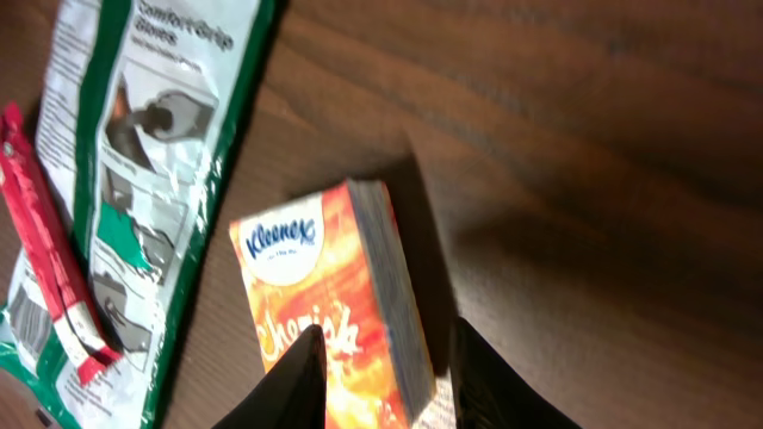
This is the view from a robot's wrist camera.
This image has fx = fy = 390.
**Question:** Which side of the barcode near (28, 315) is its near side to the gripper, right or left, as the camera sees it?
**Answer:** right

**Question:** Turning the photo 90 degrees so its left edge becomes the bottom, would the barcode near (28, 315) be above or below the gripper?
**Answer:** below

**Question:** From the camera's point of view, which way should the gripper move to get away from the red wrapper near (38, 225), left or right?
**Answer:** right

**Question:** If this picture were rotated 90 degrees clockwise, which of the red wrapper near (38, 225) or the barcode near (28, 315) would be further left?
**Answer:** the barcode

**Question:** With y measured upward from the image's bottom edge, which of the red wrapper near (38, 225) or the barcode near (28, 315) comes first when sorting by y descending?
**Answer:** the red wrapper

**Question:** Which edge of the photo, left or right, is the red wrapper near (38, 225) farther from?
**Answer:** right

